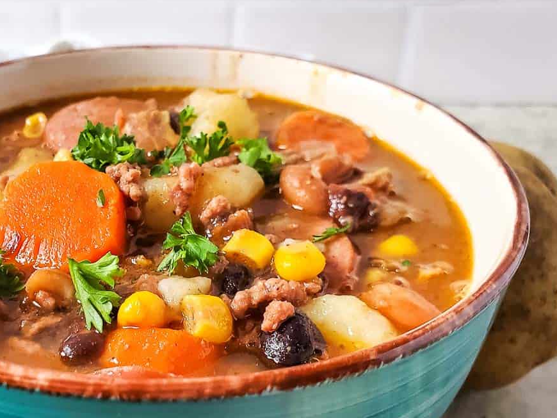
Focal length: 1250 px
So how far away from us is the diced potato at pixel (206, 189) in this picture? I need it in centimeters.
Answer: In this image, the depth of the diced potato at pixel (206, 189) is roughly 28cm.
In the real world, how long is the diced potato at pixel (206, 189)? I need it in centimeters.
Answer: In the real world, the longest dimension of the diced potato at pixel (206, 189) is about 3cm.
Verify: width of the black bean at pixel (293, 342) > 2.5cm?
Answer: No
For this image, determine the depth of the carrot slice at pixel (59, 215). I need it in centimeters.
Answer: Measured from the camera, the carrot slice at pixel (59, 215) is 27cm away.
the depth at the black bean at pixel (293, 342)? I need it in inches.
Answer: From the lens, the black bean at pixel (293, 342) is about 9in away.
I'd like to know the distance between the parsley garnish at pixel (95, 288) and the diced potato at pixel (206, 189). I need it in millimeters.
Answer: A string stretched from the parsley garnish at pixel (95, 288) to the diced potato at pixel (206, 189) would measure 41mm.
